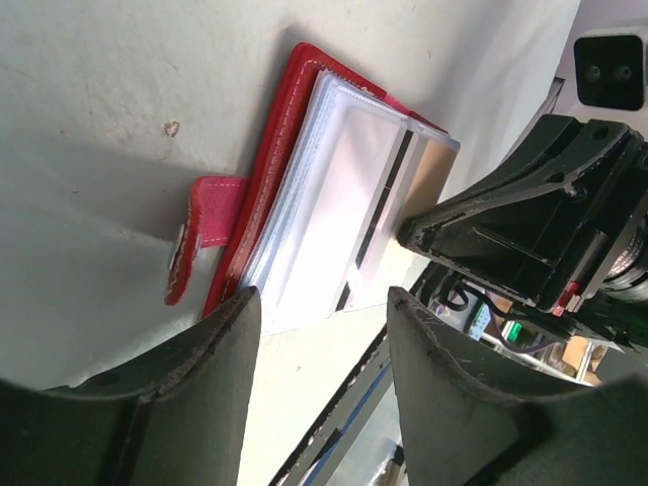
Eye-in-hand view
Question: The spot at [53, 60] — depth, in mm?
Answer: 74 mm from the camera.

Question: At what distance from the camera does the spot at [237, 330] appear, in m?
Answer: I'd estimate 0.112 m.

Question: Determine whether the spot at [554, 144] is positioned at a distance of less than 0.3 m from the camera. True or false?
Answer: True.

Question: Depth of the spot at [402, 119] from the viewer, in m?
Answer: That's 0.179 m.

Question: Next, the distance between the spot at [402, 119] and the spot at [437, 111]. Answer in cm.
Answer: approx 7.2 cm

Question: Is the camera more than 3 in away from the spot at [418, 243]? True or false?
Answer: True.

